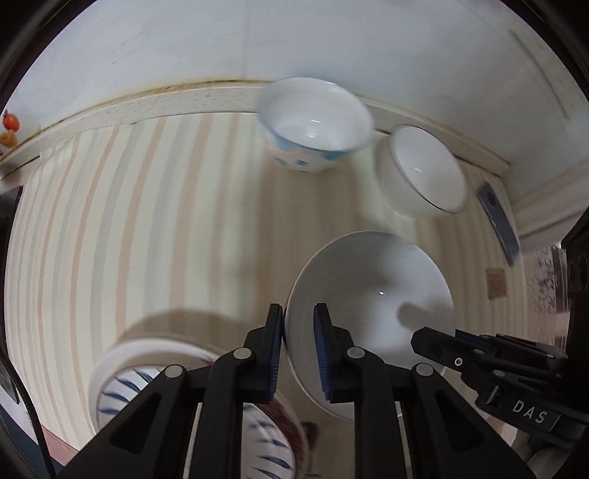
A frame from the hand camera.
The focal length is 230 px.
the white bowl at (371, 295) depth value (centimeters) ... 14.8
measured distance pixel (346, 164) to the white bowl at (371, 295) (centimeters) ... 16.7
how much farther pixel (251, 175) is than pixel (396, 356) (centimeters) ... 8.6
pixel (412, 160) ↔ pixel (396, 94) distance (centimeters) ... 10.3
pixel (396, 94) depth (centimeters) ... 23.3
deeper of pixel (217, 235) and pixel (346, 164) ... pixel (346, 164)
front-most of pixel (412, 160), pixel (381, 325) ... pixel (381, 325)
